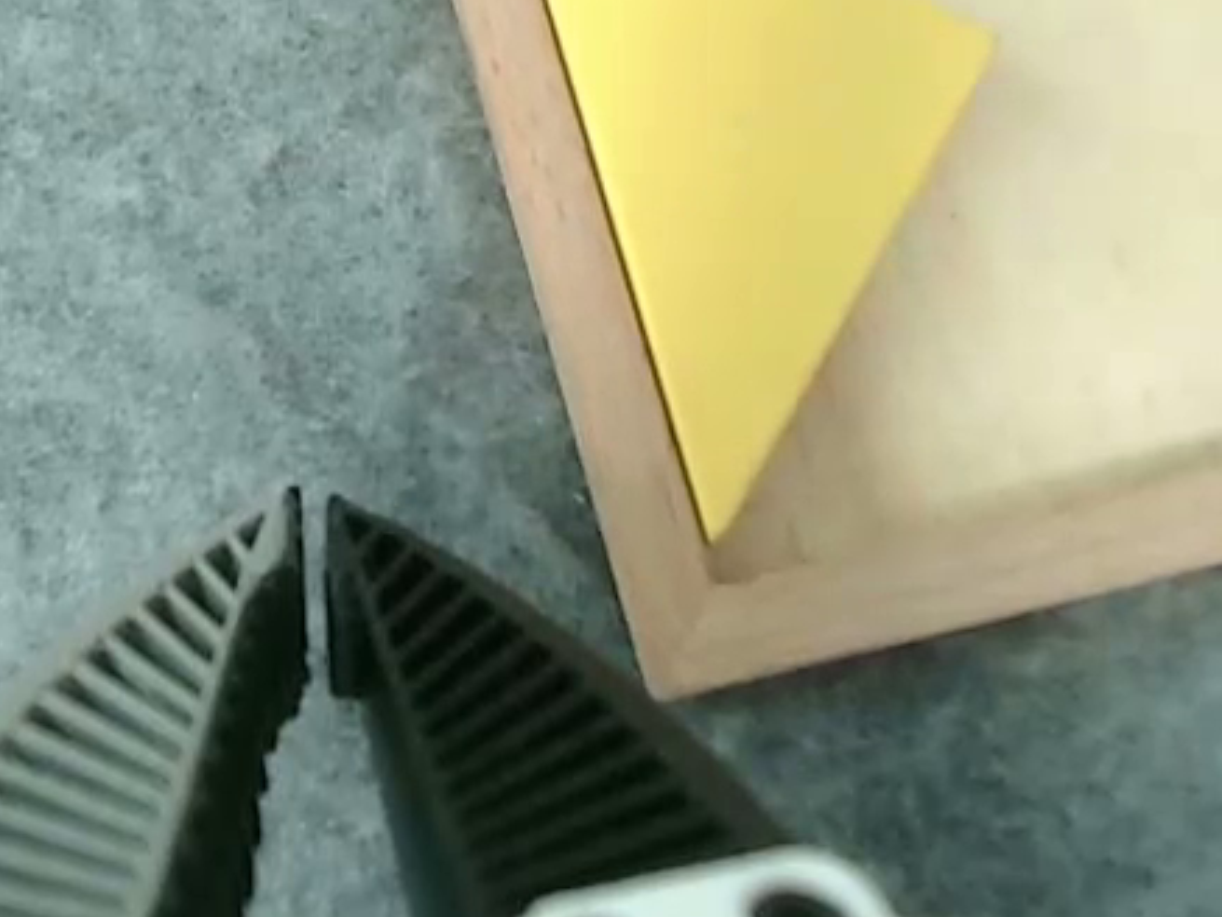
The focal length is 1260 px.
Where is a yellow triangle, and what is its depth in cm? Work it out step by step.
Location: (734, 185)
Opposite edges: (598, 174), (989, 58)
Size in pixels = √((989 − 598)² + (174 − 58)²) = 408 px
Actual size ≈ 4.3 cm
Depth = focal length × actual size / size in pixels = 1260 × 4.3 / 408 = 13.3 cm
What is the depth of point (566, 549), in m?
0.136
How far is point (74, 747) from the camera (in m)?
0.091
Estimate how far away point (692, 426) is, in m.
0.132
